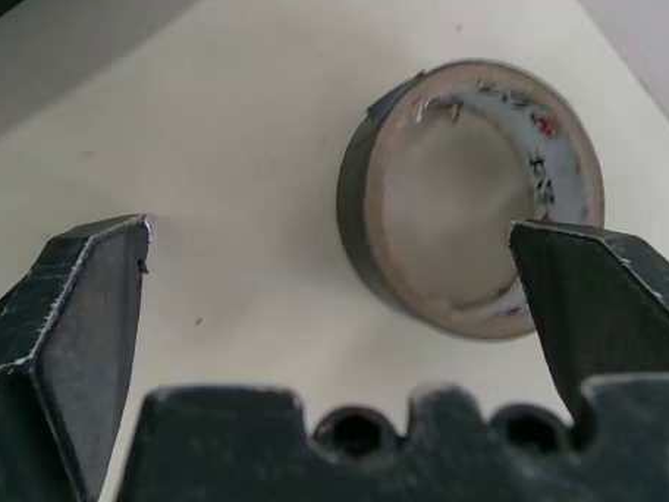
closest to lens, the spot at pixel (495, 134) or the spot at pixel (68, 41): the spot at pixel (68, 41)
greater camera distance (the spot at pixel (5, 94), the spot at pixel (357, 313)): the spot at pixel (357, 313)
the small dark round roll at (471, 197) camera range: 0.125 m
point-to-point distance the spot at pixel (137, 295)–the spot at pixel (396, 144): 0.057 m
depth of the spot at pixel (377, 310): 0.124 m
